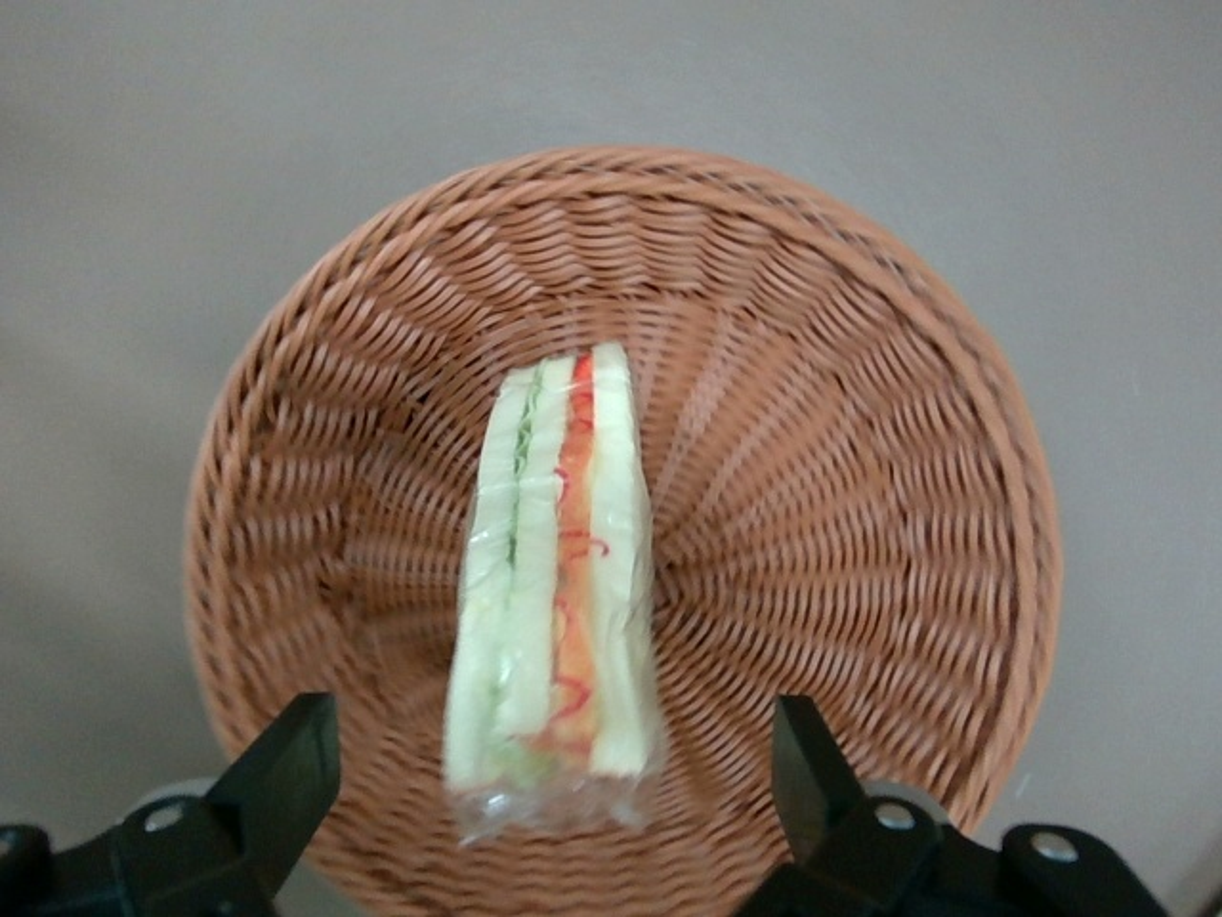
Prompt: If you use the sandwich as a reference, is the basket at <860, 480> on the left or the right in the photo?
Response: right

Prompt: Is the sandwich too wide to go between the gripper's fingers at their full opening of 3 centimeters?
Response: yep

